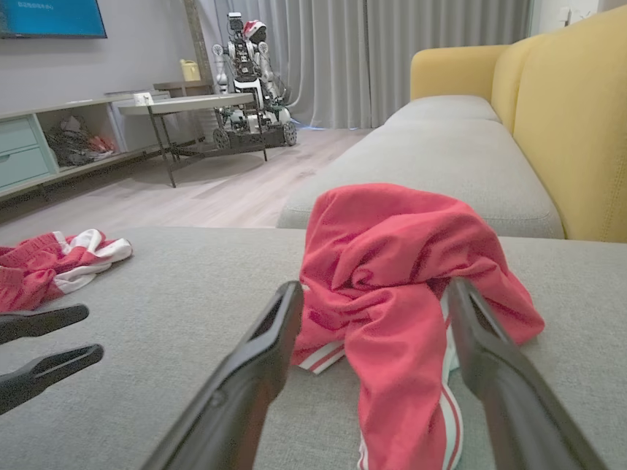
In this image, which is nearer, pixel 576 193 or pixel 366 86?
pixel 576 193

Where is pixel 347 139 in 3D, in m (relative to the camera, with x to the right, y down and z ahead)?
(0.294, -0.830, 3.149)

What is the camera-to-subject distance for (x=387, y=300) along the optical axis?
0.206 metres

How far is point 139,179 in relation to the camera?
2.538m

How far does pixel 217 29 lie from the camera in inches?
135.86

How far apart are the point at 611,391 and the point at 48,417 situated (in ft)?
1.255

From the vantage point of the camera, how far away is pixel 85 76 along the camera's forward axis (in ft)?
8.238

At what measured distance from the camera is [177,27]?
10.462ft

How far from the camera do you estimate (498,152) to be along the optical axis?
0.862 metres

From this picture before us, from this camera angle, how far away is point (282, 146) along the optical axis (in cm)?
304.7

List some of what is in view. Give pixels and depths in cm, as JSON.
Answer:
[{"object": "garment", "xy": [398, 274], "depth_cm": 21.3}]

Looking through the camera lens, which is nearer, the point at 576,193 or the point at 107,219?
the point at 576,193

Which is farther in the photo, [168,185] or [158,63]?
[158,63]

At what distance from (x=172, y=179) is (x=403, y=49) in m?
2.411

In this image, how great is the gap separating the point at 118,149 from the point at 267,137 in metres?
1.014

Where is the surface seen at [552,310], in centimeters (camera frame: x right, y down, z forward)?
(20.2, 6.5, 28.2)

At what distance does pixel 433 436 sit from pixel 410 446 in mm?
12

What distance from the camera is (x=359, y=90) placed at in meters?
3.568
